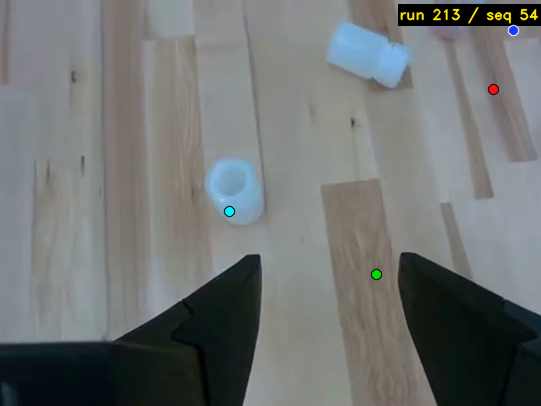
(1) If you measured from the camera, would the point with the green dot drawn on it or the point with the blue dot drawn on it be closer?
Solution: The point with the green dot drawn on it is closer.
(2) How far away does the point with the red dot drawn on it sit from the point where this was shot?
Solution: Roughly 29.9 cm.
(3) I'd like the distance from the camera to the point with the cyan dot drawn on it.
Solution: Depth: 24.2 cm.
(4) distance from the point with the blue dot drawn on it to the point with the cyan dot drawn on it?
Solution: Roughly 29.8 cm.
